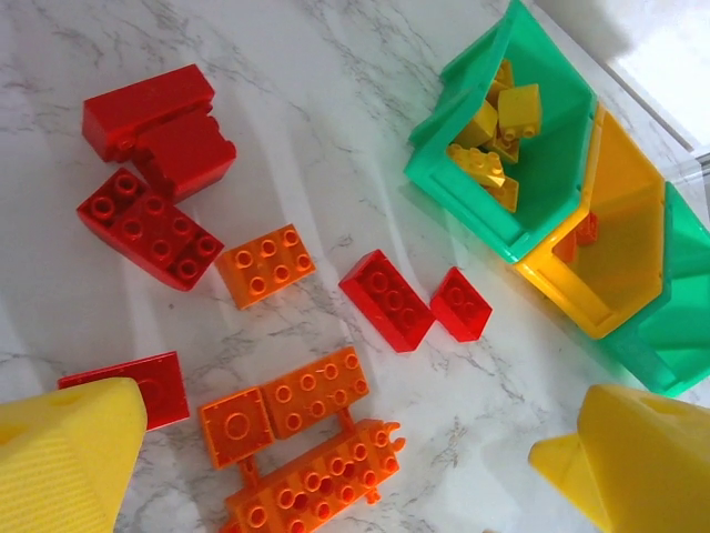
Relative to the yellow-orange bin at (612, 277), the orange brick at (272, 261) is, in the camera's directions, 28.9 cm to the left, 1.3 cm up and 15.8 cm back.
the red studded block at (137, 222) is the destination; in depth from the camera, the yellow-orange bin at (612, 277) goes closer
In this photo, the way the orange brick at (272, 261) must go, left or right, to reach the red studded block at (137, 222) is left.
